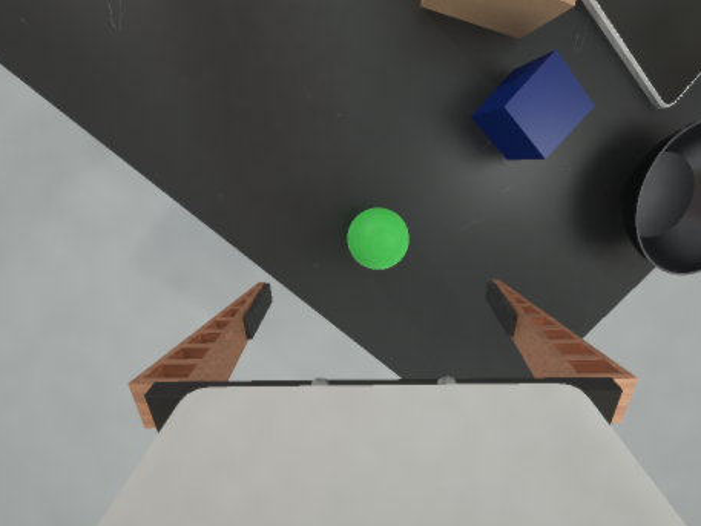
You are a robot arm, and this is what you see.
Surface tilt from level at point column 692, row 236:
53 degrees
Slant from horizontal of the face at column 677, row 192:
0 degrees
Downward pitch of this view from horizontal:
73 degrees
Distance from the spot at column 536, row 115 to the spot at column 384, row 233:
11.9 cm
